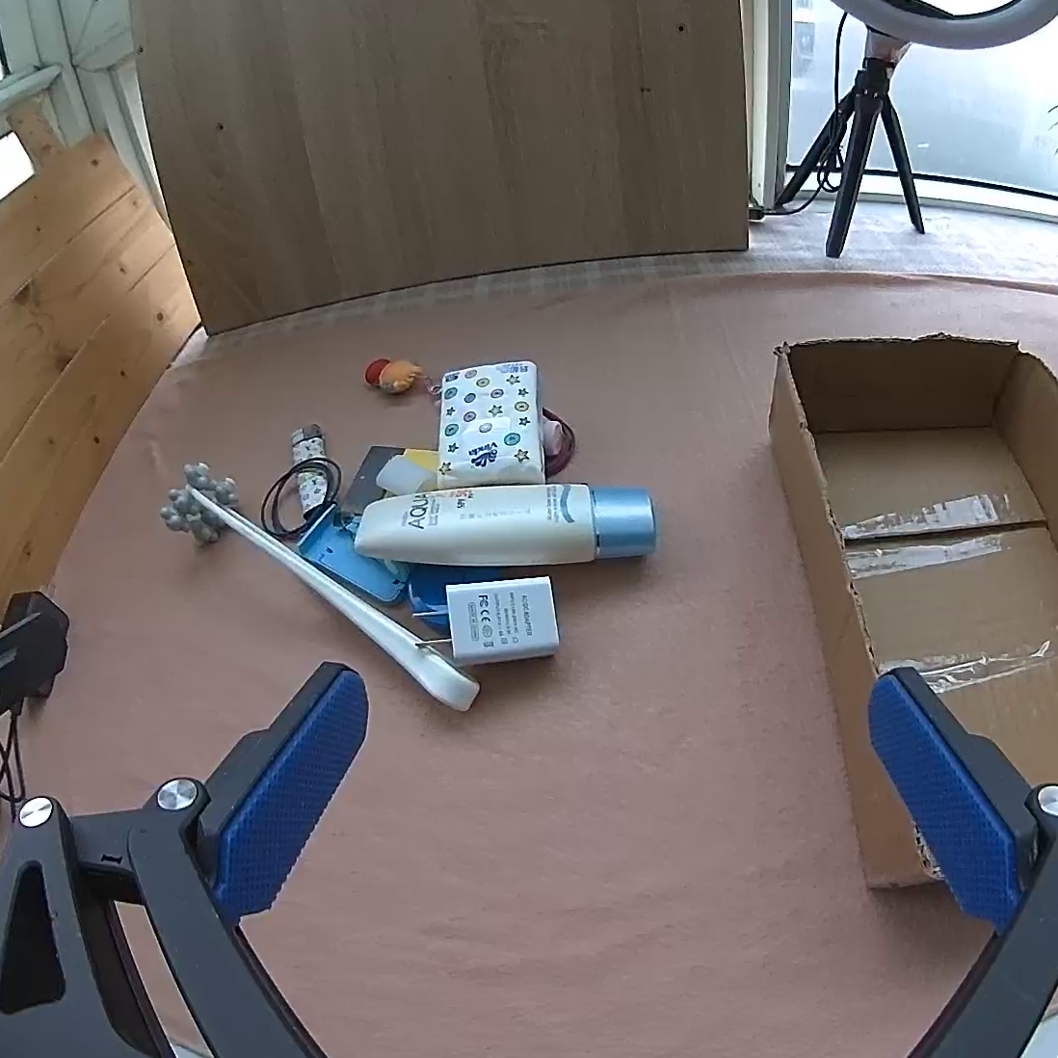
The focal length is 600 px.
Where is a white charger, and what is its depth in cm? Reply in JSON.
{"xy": [504, 621], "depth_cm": 25.1}
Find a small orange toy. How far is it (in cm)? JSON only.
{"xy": [391, 374], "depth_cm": 38.8}
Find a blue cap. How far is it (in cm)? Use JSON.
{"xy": [626, 522], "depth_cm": 28.1}
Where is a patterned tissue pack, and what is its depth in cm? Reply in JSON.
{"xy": [489, 424], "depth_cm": 30.8}
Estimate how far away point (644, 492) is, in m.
0.293
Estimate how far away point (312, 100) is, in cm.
37.8
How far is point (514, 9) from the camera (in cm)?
35.0
